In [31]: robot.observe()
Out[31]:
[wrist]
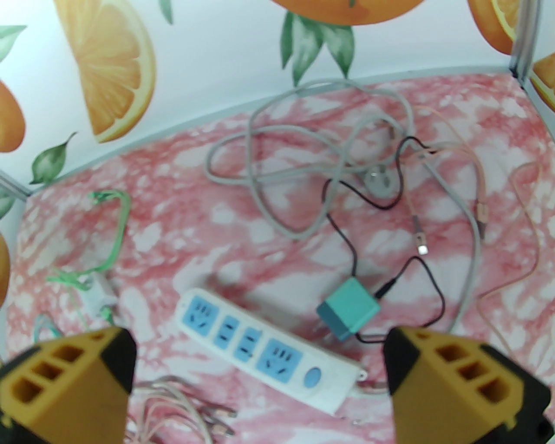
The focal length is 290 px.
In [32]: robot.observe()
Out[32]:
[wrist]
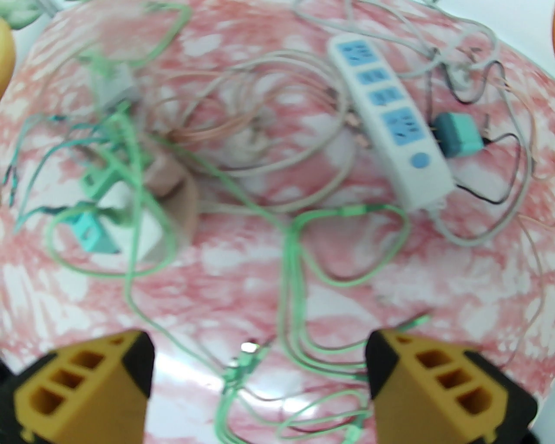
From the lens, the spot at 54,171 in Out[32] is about 30.0 cm away.
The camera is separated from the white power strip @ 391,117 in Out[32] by 22.3 cm.
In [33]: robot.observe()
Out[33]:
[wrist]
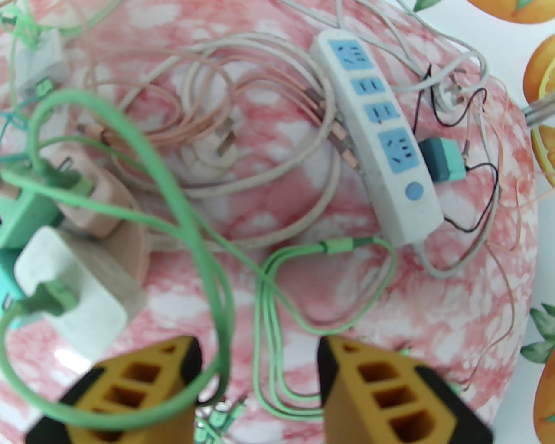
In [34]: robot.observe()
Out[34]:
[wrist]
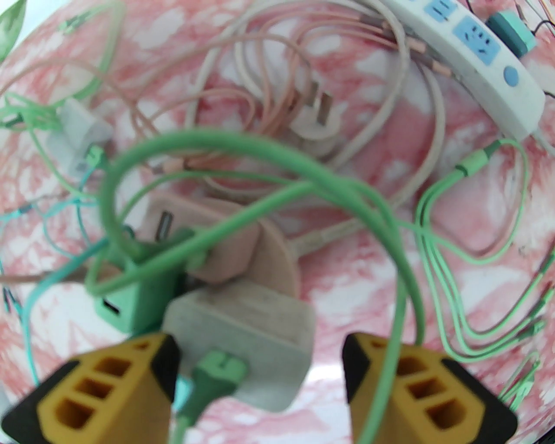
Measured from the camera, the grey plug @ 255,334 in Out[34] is 8.8 cm away.
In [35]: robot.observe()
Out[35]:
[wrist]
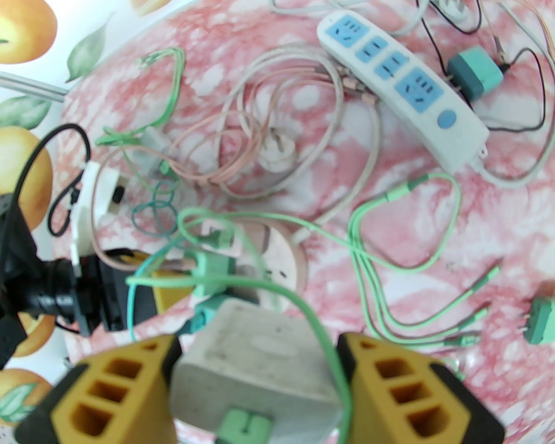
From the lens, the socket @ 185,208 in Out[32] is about 24.3 cm away.
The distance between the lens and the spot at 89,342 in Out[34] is 20.5 cm.
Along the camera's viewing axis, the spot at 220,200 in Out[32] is 25.9 cm out.
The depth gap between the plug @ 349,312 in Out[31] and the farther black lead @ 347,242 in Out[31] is 5.5 cm.
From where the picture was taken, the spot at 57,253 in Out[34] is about 21.4 cm away.
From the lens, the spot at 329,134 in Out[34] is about 14.6 cm away.
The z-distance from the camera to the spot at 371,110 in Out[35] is 24.1 cm.
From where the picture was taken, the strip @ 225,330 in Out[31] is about 25.4 cm away.
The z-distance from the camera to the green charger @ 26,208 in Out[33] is 10.0 cm.
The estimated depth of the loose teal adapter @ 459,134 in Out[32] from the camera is 21.4 cm.
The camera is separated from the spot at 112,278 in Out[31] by 36.1 cm.
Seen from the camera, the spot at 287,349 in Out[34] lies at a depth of 8.6 cm.
